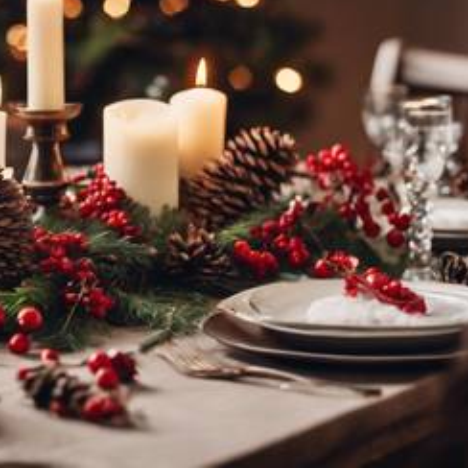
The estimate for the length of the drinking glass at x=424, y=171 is 17 centimeters.
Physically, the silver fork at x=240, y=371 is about 18 centimeters in length.
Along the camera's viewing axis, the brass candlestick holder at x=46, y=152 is 217 centimeters out.
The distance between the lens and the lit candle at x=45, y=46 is 214 centimeters.
